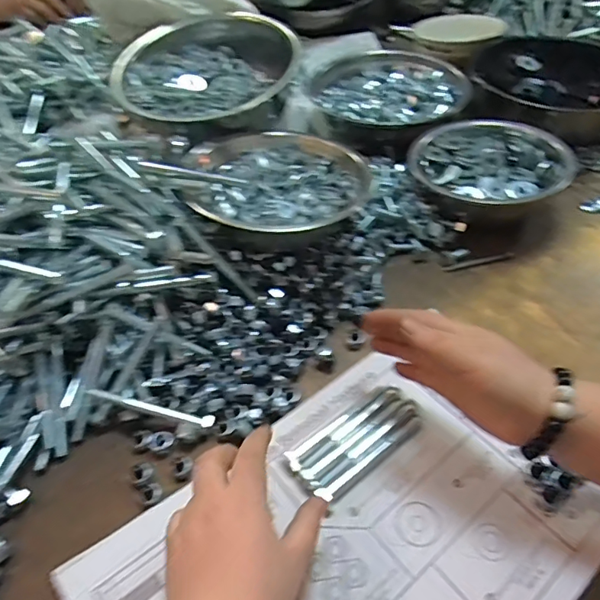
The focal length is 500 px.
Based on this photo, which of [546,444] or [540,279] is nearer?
[546,444]

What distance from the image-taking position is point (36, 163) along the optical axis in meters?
0.46

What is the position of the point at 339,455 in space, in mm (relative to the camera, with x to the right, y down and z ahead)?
(31, 123, 394)

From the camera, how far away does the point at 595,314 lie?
0.50 metres

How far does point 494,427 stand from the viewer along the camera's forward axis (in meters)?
0.33

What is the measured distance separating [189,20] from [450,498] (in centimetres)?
64.4

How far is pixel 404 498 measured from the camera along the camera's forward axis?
372mm

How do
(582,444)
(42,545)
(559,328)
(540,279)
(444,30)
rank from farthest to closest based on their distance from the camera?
(444,30) → (540,279) → (559,328) → (42,545) → (582,444)

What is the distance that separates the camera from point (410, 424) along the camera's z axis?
1.329 feet

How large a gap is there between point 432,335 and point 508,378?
0.05 m

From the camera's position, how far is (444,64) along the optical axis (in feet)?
2.46

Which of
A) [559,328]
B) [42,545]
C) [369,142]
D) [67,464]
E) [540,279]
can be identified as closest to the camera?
[42,545]

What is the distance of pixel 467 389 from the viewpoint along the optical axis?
12.60 inches

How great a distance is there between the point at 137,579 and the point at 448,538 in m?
0.22

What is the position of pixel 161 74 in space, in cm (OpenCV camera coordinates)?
(-17.3, -28.2, 62.3)

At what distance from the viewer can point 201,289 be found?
471 mm

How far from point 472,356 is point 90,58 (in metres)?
0.64

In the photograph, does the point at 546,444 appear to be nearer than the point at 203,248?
Yes

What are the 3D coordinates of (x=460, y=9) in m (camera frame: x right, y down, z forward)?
(0.324, -0.585, 1.005)

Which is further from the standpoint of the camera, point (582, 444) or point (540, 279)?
point (540, 279)

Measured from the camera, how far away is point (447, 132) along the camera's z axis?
632 millimetres

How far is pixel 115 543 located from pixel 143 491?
0.134 ft

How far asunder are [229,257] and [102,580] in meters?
0.28
